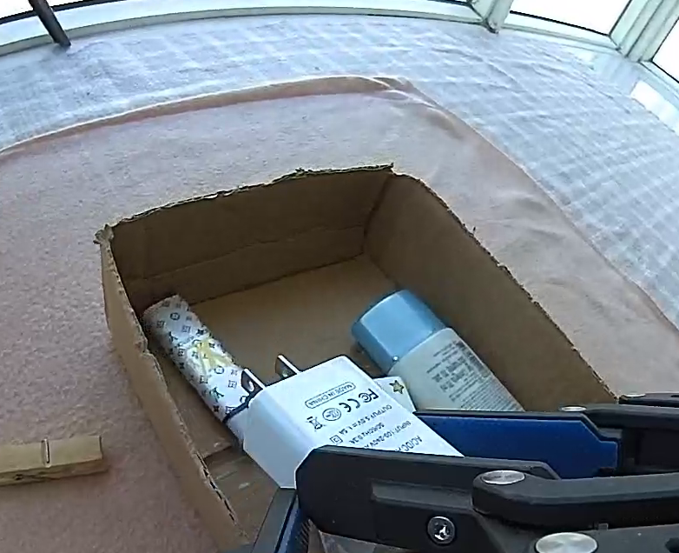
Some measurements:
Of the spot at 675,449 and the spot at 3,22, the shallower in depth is the spot at 675,449.
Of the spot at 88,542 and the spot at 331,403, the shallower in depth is the spot at 331,403.
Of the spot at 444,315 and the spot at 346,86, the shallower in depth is the spot at 444,315.
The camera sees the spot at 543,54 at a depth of 34.5 inches.
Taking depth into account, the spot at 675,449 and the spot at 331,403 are 3.3 inches apart.
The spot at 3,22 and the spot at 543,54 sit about 33.5 inches from each other.
